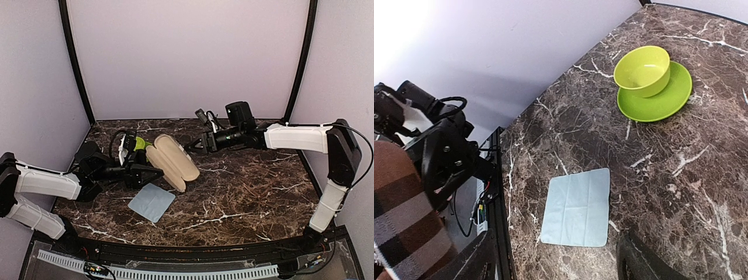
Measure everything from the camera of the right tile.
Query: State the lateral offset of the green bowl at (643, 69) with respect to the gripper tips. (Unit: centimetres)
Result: 17.6 cm to the right
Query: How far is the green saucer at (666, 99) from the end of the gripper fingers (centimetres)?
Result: 31.7 cm
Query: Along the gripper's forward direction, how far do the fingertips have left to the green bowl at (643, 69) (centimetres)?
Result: 32.9 cm
